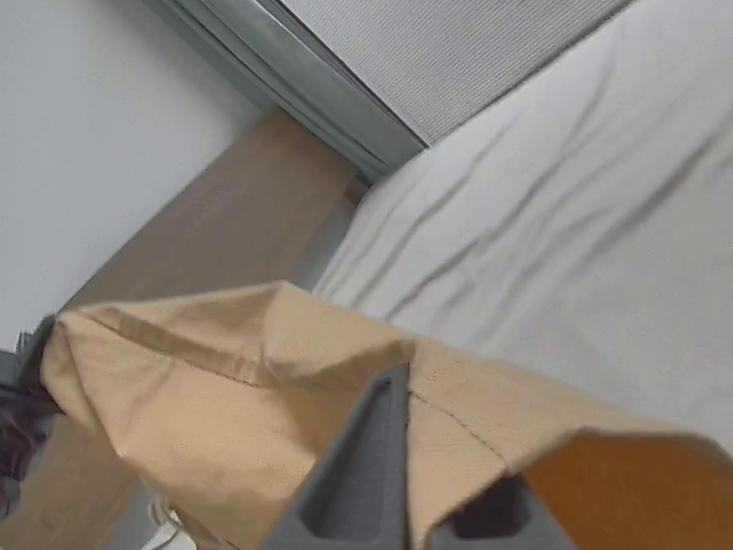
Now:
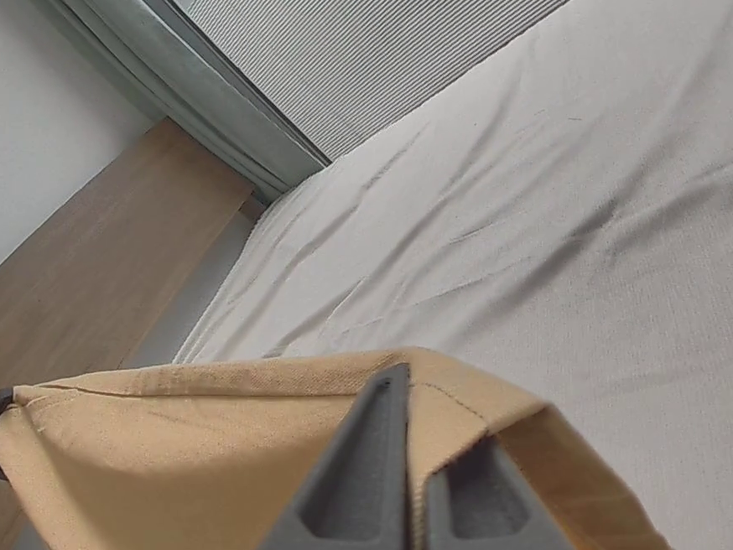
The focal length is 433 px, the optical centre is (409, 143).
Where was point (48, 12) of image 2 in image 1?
[159, 15]
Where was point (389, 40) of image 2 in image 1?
[483, 30]
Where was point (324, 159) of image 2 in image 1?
[424, 142]
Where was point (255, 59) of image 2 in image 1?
[356, 51]
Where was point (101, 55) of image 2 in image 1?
[211, 52]
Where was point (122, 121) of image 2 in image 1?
[236, 111]
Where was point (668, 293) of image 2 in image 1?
out of view
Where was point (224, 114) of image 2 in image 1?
[330, 102]
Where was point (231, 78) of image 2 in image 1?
[335, 70]
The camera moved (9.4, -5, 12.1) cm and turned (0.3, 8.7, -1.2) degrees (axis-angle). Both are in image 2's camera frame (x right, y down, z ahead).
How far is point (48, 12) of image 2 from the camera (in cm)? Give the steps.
Same point in image 1: (159, 15)
Lens distortion: too large to triangulate
Estimated depth ≈ 118.1 cm
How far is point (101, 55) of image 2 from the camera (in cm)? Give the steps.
Same point in image 1: (211, 52)
Lens distortion: too large to triangulate
Estimated depth ≈ 123.9 cm
